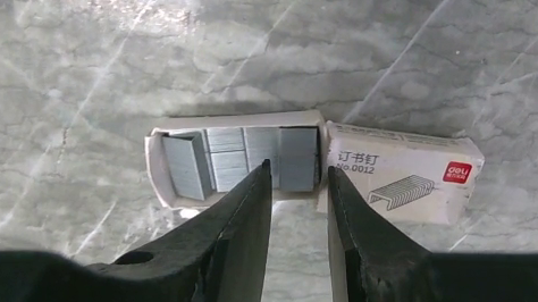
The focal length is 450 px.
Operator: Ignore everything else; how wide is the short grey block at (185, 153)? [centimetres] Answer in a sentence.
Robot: From the image, the width of the short grey block at (185, 153) is estimated at 1.4 cm.
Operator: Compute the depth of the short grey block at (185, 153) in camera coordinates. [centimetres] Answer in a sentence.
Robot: The short grey block at (185, 153) lies at roughly 15.3 cm from the camera.
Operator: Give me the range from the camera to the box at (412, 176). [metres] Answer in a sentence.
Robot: From the viewpoint of this photo, the box at (412, 176) is 0.153 m away.
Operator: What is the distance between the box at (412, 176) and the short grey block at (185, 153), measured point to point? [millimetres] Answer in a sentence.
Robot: Between the box at (412, 176) and the short grey block at (185, 153), the distance is 78 mm.
